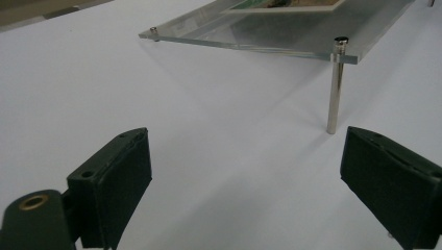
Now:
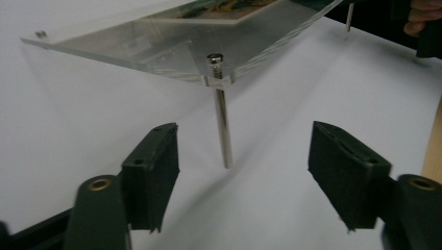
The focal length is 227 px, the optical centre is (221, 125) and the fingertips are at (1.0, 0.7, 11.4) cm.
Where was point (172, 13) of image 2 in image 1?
[258, 2]
